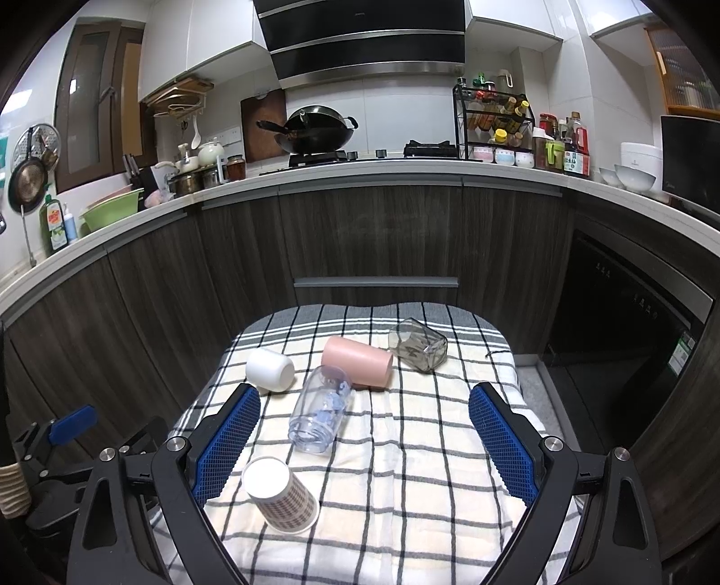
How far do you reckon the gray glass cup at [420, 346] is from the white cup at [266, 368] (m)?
0.258m
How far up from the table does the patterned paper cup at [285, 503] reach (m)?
0.094m
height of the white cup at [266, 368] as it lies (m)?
0.066m
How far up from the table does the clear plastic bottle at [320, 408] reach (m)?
0.065m
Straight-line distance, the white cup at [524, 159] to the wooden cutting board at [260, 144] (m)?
1.296m
